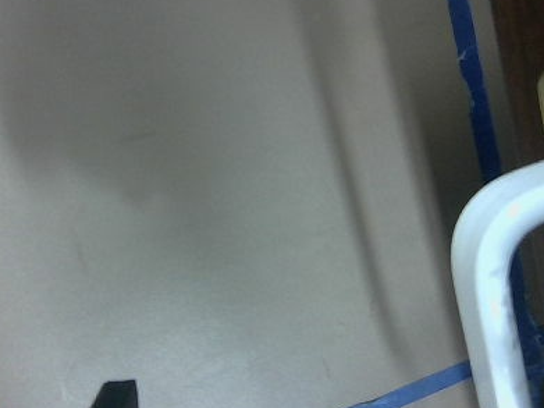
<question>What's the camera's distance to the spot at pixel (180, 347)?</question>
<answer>28 cm</answer>
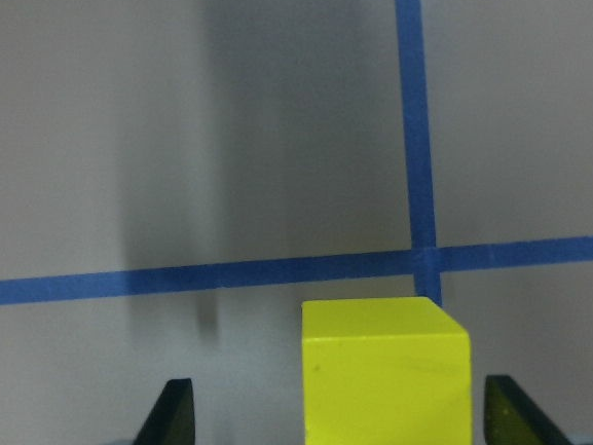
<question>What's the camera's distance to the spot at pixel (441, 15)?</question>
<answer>18 cm</answer>
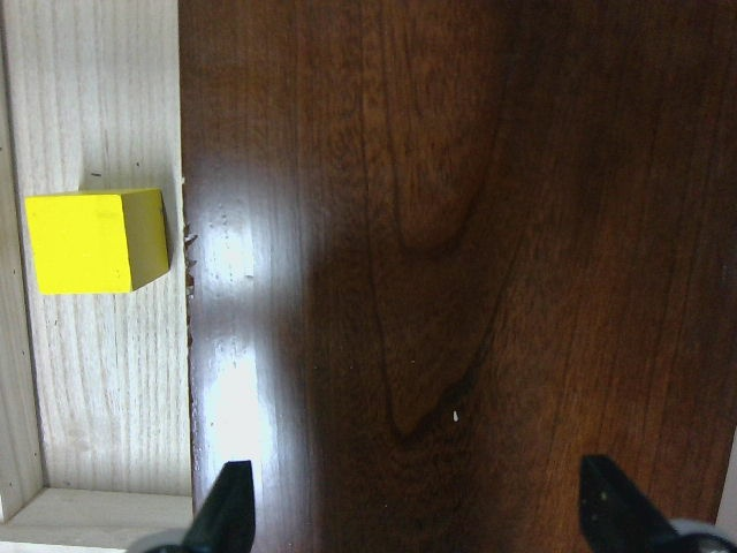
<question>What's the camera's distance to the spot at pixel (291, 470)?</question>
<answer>25 cm</answer>
